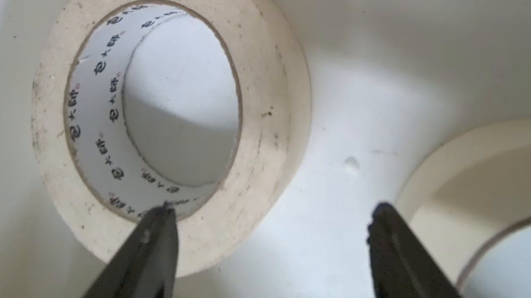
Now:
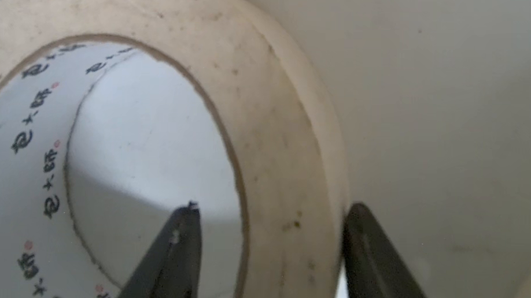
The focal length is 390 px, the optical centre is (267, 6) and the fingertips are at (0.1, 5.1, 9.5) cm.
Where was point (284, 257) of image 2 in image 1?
[261, 131]
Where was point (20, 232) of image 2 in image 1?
[97, 126]
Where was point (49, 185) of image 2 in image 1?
[112, 101]
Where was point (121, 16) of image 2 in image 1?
out of view
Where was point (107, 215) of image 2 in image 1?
[149, 124]
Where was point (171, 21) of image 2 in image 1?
out of view
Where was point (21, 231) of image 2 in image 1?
[97, 125]
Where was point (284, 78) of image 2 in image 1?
[267, 30]
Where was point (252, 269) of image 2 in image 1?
[243, 138]
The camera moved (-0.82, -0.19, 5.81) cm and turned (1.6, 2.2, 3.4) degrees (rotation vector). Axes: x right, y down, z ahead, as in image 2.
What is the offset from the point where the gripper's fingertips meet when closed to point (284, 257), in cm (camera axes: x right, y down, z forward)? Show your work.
Match in image 1: (261, 131)
Lens distortion: small
With the camera's turn undone = (261, 131) rotated by (-1.6, -2.2, -3.4) degrees = (254, 144)
Parallax in y = 144 - 257 = -113 px
Pixels from centre = 144 - 6 = 138 px
Depth = (focal length * move down - pixels from centre * move ahead) / parallax = (390 * (-0.19) - 138 * 5.81) / (-113) = (-74.1 - 801.78) / (-113) = -875.88 / (-113) = 7.8 cm
Right of the camera ~ 0.3 cm
Down from the camera ~ 4.7 cm
Offset = (right, down, depth) - fingertips = (0.3, 4.7, 7.8) - (0.1, 5.1, 9.5) = (0.2, -0.4, -1.7) cm
Between the fingers? maybe
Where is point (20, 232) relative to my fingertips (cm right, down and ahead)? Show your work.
Match in image 1: (97, 126)
Lens distortion: small
With the camera's turn undone = (97, 126) rotated by (-1.6, -2.2, -3.4) degrees = (85, 151)
Parallax in y = 151 - 232 = -81 px
Pixels from centre = 151 - 6 = 145 px
Depth = (focal length * move down - pixels from centre * move ahead) / parallax = (390 * (-0.19) - 145 * 5.81) / (-81) = (-74.1 - 842.45) / (-81) = -916.55 / (-81) = 11.3 cm
Right of the camera ~ -7.2 cm
Down from the camera ~ 6.1 cm
Offset = (right, down, depth) - fingertips = (-7.2, 6.1, 11.3) - (0.1, 5.1, 9.5) = (-7.3, 1.0, 1.8) cm
Between the fingers? no
